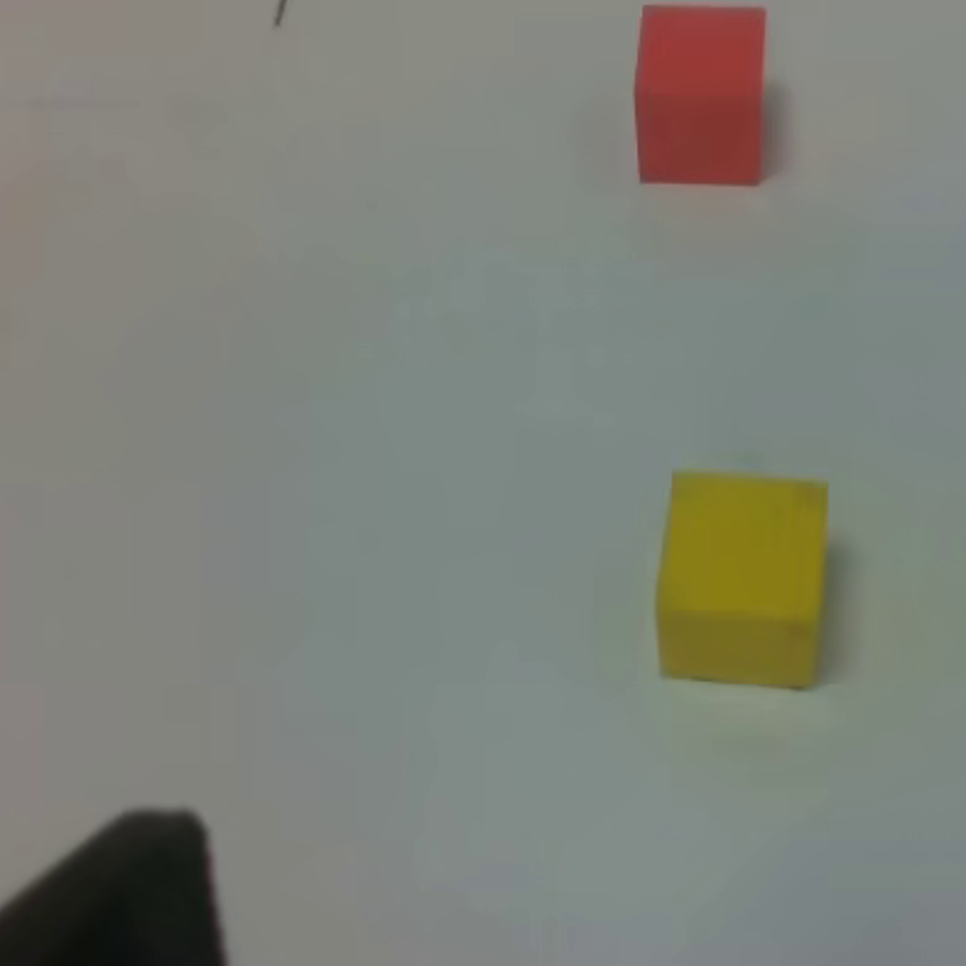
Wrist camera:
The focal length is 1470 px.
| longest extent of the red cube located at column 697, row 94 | 5.6 cm. |
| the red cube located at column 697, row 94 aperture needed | 4.0 cm. |
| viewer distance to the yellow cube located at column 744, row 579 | 36.1 cm. |
